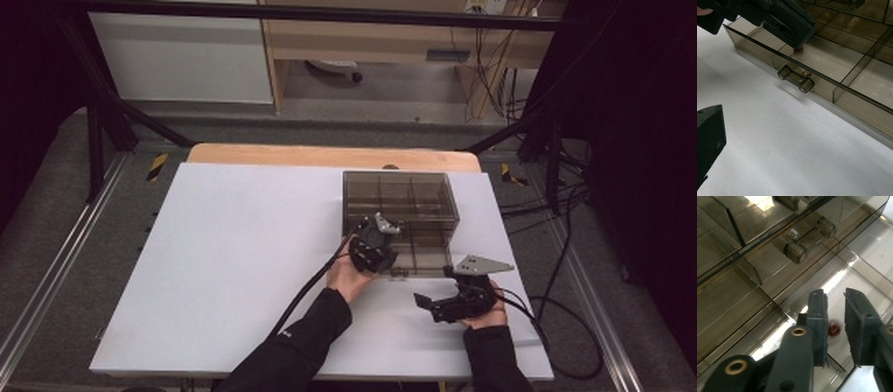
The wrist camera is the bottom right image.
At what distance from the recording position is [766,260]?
93mm

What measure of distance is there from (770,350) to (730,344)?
0.027 m

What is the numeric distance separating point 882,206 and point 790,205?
0.153 meters

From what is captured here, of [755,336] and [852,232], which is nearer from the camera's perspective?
[755,336]

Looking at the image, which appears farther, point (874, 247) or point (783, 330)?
point (874, 247)

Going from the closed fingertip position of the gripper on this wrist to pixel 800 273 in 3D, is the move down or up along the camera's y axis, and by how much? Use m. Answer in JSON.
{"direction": "up", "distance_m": 0.024}

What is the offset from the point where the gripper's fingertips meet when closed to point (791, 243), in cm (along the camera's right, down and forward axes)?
(-2.5, -3.4, -1.6)

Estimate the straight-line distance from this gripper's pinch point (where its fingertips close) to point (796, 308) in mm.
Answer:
35

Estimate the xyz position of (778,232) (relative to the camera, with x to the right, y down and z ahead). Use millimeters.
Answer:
(-8, -29, 84)

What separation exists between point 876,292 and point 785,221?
0.325 feet

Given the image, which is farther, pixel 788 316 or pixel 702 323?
pixel 788 316

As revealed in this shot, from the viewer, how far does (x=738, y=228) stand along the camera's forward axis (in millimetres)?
68

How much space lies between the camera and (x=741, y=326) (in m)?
0.131

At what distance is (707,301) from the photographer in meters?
0.083

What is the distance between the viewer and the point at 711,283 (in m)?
0.077

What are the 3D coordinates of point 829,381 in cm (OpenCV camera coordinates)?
(2.3, 5.9, 11.6)

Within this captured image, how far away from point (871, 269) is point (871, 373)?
87 mm

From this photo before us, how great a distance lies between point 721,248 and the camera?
7.2 cm

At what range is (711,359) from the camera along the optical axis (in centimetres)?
12.2

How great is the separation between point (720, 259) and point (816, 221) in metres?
0.057

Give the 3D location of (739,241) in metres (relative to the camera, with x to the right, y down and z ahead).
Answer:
(-0.021, -0.021, 0.073)

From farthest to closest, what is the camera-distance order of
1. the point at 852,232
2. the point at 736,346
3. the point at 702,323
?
the point at 852,232, the point at 736,346, the point at 702,323

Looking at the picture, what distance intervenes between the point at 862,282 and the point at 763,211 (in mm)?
106

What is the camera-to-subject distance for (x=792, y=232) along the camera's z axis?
9.1 cm

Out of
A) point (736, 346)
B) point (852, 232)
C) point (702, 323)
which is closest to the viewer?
point (702, 323)

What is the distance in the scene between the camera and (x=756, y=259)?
8.6 cm

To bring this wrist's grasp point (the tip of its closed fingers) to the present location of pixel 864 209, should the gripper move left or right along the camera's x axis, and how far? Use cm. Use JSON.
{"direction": "right", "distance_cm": 4.9}
